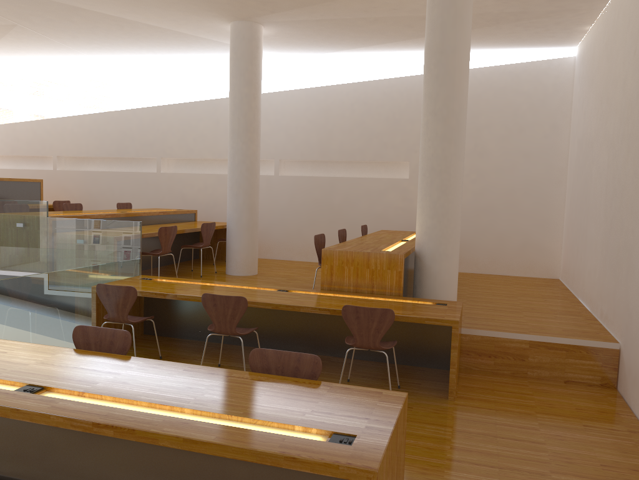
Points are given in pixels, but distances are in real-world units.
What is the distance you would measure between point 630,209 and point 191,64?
740 centimetres

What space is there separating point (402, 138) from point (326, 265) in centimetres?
396

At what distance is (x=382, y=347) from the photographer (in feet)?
13.1

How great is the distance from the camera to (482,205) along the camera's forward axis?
26.8ft

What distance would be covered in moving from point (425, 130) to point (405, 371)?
7.34ft

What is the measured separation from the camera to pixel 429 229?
5.25 meters

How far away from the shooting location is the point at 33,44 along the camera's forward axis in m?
8.81

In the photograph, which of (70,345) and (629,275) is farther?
(70,345)

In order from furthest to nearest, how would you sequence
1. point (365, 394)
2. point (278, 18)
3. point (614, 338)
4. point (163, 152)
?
point (163, 152) > point (278, 18) > point (614, 338) > point (365, 394)

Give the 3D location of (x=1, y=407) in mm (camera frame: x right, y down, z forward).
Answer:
(-1283, 674, 2233)

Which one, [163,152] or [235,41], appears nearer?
[235,41]

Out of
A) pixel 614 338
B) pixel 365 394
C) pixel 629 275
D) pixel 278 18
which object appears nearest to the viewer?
pixel 365 394

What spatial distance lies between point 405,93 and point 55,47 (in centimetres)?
564

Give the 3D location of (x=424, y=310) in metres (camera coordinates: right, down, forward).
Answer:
(0.83, 0.55, 4.36)

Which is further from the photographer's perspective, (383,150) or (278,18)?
(383,150)

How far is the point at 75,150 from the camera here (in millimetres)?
10122

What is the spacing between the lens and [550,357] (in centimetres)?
460

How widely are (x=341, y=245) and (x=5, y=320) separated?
2.94 meters

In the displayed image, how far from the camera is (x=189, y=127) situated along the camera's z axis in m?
9.44

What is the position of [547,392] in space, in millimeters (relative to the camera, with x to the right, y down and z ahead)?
(1784, 1194, 4329)

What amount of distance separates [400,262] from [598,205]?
7.55 ft

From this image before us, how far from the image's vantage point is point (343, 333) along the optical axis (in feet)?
16.6

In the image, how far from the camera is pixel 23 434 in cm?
223
